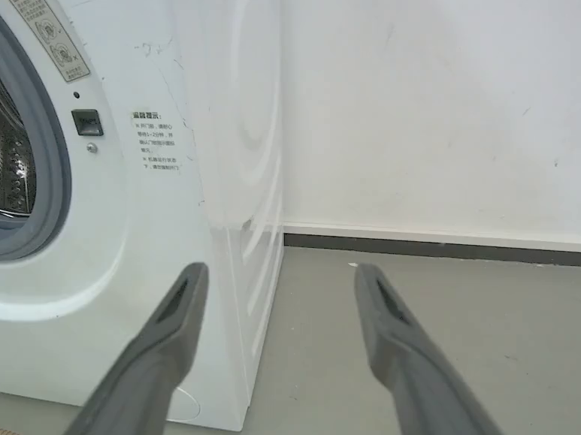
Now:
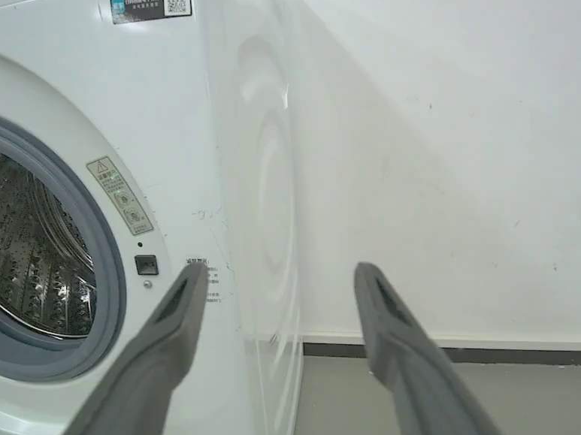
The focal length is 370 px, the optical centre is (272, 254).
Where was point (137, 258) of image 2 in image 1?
[75, 113]
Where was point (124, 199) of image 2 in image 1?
[49, 30]
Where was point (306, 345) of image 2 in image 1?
[287, 235]
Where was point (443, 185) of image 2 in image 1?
[453, 58]
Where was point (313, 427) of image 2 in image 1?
[289, 314]
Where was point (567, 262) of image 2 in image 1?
[570, 158]
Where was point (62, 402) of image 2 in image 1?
[19, 282]
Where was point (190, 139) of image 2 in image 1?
out of view
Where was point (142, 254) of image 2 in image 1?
[80, 108]
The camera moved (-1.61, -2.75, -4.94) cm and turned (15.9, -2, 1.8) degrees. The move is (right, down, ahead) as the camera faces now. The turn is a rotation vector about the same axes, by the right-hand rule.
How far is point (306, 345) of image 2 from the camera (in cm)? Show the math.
In image 1: (287, 235)
Lens distortion: small
Corrected for the turn = (287, 235) rotated by (-15.9, 2, -1.8) degrees = (302, 339)
Shift in y = 339 - 345 = -6 px, too small to triangulate
Depth ≈ 95.9 cm
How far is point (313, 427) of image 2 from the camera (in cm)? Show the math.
In image 1: (289, 314)
Lens distortion: small
Corrected for the turn = (289, 314) rotated by (-15.9, 2, -1.8) degrees = (308, 427)
Shift in x = 308 - 313 = -5 px, too small to triangulate
Depth ≈ 75.9 cm
